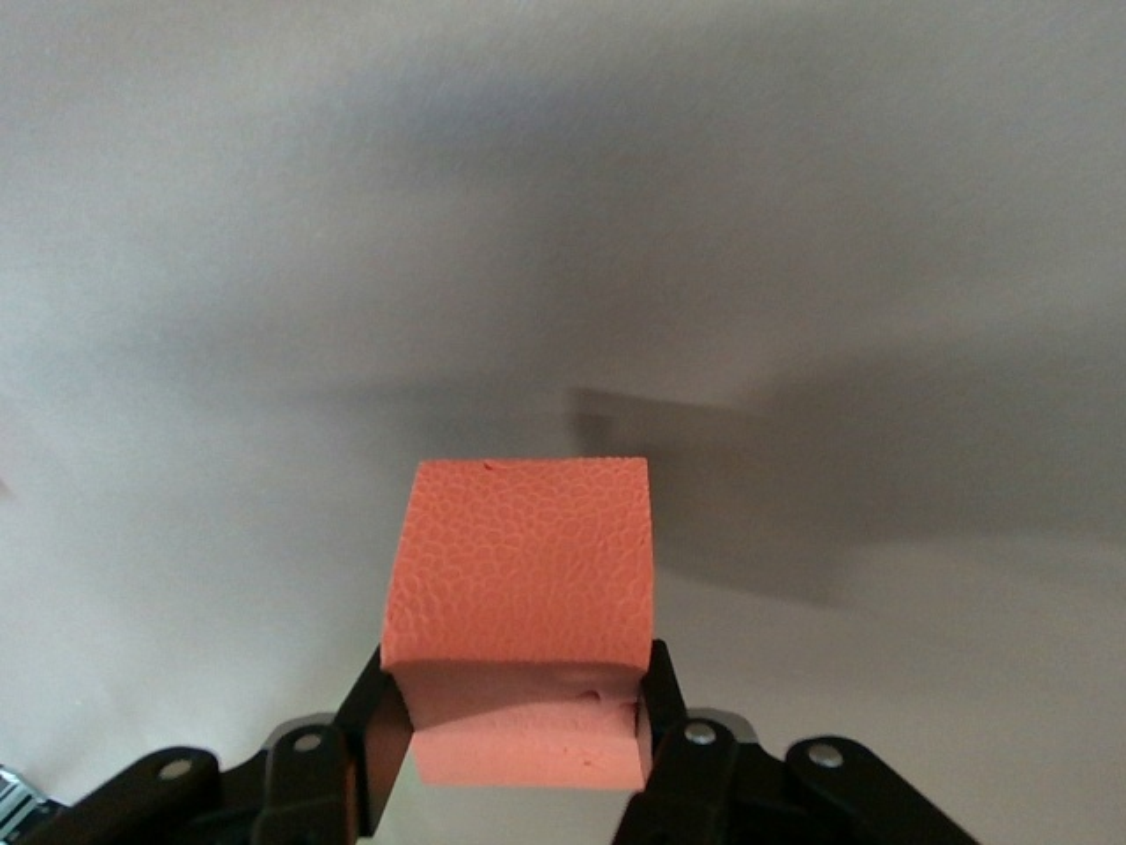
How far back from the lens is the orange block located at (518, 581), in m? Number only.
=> 0.15
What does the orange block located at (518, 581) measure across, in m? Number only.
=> 0.06
